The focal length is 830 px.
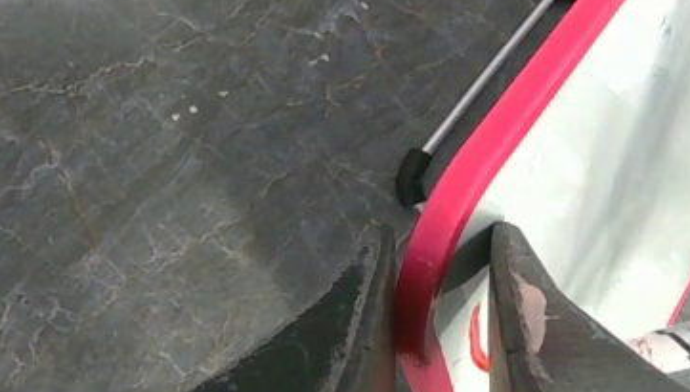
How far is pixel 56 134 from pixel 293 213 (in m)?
0.092

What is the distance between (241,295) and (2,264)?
0.083m

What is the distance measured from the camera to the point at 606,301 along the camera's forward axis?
24.5 centimetres

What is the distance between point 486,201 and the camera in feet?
0.434

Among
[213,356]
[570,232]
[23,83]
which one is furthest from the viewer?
[213,356]

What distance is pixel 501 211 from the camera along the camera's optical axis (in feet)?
0.459

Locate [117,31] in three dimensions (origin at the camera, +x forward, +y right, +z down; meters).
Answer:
(0.310, -0.082, -0.060)

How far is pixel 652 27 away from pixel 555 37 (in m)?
0.040

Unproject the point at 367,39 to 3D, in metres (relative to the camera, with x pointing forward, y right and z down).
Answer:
(0.357, 0.011, -0.068)

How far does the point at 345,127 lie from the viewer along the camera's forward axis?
1.144ft

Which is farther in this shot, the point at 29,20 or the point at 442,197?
the point at 29,20

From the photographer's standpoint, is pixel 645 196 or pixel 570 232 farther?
pixel 645 196

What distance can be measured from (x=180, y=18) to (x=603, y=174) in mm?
195

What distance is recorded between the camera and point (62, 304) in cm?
29.6

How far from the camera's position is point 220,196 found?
32.4 cm

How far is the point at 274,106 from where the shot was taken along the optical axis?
1.102 ft

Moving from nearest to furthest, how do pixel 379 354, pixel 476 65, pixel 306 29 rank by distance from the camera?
1. pixel 379 354
2. pixel 306 29
3. pixel 476 65

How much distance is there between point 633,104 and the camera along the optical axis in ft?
0.592

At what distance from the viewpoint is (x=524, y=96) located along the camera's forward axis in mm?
135

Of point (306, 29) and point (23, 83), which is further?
point (306, 29)

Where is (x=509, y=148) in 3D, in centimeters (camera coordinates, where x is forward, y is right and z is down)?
(13.2, 2.7, -0.8)

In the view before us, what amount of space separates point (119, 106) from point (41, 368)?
93 mm
